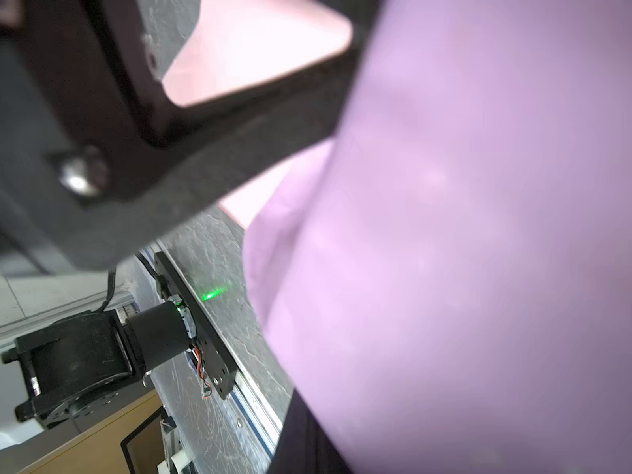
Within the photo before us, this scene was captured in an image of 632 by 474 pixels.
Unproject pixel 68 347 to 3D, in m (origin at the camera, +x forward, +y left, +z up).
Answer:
(0.241, 0.227, -0.095)

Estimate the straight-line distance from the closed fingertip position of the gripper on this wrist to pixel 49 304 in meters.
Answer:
0.683

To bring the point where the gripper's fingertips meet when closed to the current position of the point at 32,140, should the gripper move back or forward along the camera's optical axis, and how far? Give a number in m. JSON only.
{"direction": "back", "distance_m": 0.055}

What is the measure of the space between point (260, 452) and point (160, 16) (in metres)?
0.398

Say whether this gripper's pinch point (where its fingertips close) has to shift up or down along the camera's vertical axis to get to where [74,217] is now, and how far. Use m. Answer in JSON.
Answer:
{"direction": "up", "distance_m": 0.054}

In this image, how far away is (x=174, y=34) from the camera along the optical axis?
0.205 m

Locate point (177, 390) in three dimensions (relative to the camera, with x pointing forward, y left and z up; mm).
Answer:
(516, 271, -279)

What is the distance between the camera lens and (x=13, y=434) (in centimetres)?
20.0

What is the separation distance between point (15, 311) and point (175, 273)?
0.406m

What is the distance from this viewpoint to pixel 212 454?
44.7 cm

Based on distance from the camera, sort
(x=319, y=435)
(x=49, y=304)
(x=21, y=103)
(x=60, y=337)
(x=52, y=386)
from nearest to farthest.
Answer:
(x=21, y=103) → (x=319, y=435) → (x=52, y=386) → (x=60, y=337) → (x=49, y=304)

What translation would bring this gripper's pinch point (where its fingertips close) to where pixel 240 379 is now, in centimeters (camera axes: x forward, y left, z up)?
(19.3, 8.0, -9.4)

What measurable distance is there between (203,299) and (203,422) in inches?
10.33

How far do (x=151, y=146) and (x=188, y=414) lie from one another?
0.598m

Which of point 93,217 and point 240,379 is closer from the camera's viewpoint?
point 93,217

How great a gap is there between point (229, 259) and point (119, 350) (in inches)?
6.12

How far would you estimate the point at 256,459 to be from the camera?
0.305 meters

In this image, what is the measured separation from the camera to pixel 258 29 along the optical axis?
0.461ft

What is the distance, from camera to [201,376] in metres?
0.327

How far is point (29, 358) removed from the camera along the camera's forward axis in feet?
0.733

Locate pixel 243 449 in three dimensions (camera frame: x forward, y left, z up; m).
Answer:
(0.328, 0.090, -0.247)

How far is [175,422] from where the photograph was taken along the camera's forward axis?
62.8 centimetres

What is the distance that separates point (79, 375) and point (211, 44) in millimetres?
279

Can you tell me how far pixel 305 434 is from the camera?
61 millimetres

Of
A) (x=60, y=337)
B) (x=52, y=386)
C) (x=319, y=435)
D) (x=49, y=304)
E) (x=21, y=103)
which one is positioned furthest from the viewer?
(x=49, y=304)

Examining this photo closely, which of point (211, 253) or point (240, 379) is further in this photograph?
point (240, 379)
